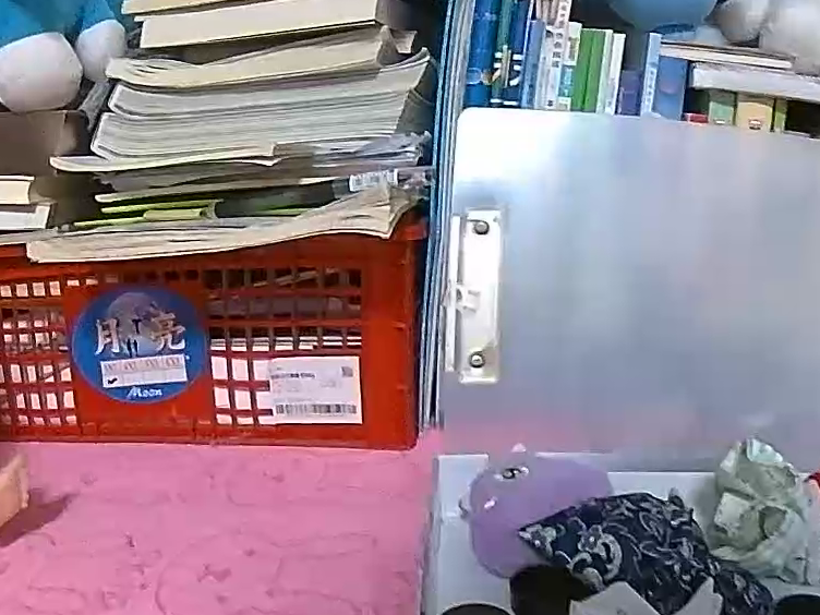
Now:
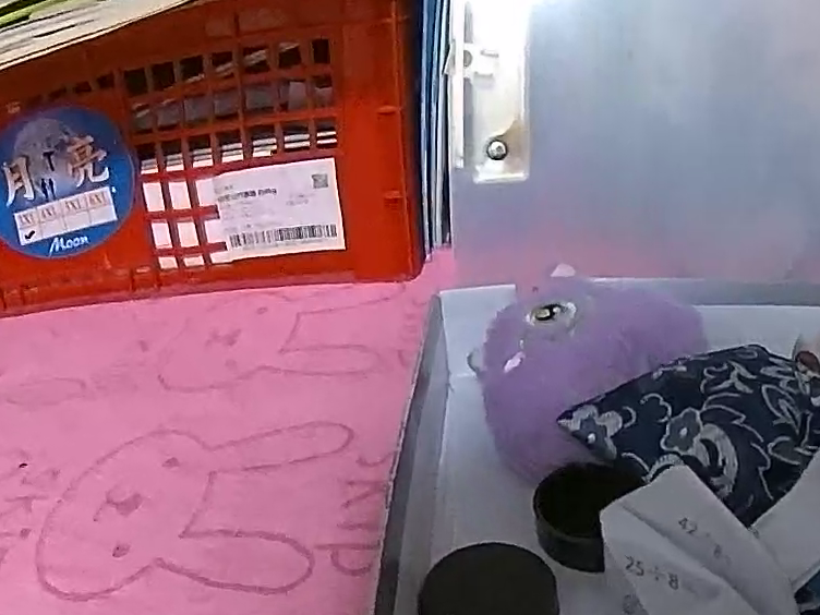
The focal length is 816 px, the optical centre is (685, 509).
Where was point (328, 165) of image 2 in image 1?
[354, 361]
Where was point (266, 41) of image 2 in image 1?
[316, 265]
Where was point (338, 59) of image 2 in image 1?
[366, 285]
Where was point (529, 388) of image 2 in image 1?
[499, 517]
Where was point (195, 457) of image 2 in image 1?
[266, 548]
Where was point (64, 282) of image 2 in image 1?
[136, 423]
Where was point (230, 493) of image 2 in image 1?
[298, 573]
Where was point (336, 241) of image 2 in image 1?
[355, 417]
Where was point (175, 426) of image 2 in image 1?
[249, 531]
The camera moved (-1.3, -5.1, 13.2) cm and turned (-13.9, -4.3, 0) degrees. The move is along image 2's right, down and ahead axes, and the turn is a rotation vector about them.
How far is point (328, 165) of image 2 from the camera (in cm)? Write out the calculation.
Same point in image 1: (354, 361)
Lens distortion: too large to triangulate
Estimated depth ≈ 30.0 cm
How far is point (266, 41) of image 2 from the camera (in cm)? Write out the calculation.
Same point in image 1: (316, 265)
Lens distortion: too large to triangulate
Estimated depth ≈ 26.0 cm
